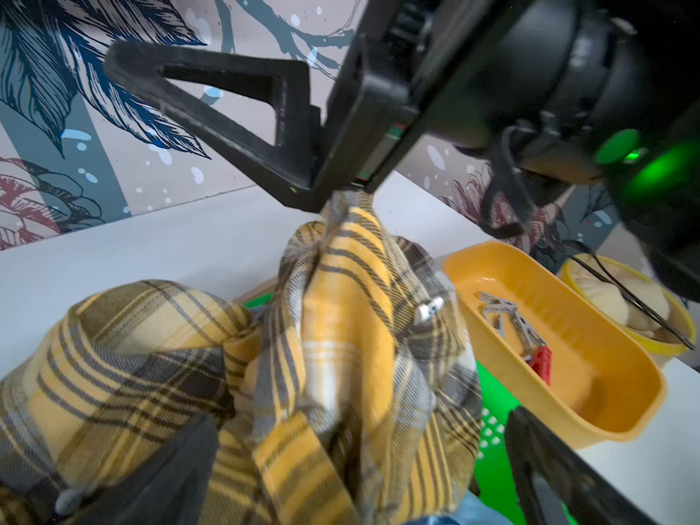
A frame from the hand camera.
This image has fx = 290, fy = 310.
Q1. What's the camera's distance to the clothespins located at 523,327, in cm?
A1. Approximately 39.7 centimeters.

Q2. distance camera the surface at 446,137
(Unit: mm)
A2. Around 107 millimeters.

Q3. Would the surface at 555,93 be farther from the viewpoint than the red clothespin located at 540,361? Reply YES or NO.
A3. NO.

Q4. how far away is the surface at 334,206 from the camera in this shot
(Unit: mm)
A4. Estimated at 119 millimeters.

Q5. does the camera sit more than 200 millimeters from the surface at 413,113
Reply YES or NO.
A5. NO.

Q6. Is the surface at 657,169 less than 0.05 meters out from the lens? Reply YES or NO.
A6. NO.

